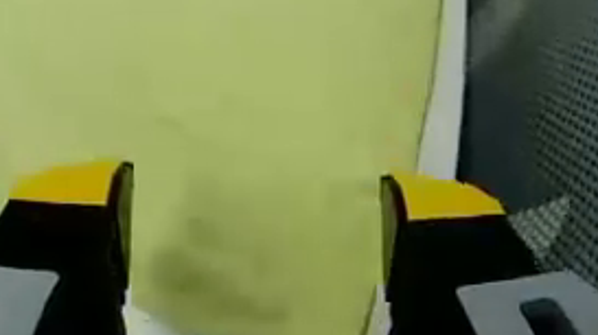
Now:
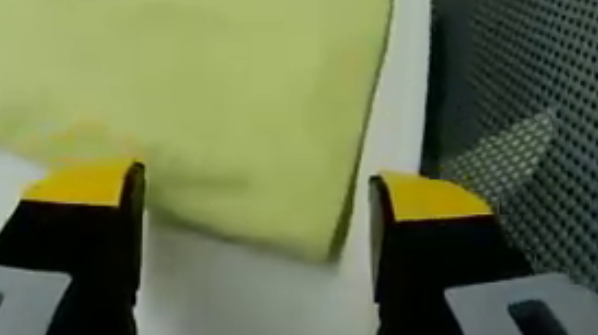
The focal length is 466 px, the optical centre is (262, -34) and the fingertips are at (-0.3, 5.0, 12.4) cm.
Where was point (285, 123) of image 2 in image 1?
[306, 232]
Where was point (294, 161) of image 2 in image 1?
[312, 274]
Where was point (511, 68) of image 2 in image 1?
[536, 168]
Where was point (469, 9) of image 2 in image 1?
[499, 123]
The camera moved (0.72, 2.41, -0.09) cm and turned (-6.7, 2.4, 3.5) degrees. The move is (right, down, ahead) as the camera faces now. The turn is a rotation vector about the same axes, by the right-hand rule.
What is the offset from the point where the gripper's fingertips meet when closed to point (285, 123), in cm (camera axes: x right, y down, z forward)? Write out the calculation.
In image 1: (306, 232)
Lens distortion: too large to triangulate
Depth by eye ~ 14.0 cm
Right of the camera ~ 0.7 cm
Down from the camera ~ 4.9 cm
Offset = (right, down, depth) - fingertips = (0.7, 4.9, 14.0) - (-0.3, 5.0, 12.4) = (1.0, -0.1, 1.6) cm
If I closed now, would that point be between the fingertips? no
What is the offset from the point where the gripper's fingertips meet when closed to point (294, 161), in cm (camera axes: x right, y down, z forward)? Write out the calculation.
In image 1: (312, 274)
Lens distortion: too large to triangulate
Depth by eye ~ 13.1 cm
Right of the camera ~ 0.9 cm
Down from the camera ~ 5.9 cm
Offset = (right, down, depth) - fingertips = (0.9, 5.9, 13.1) - (-0.3, 5.0, 12.4) = (1.2, 0.9, 0.7) cm
If I closed now, would that point be between the fingertips? maybe
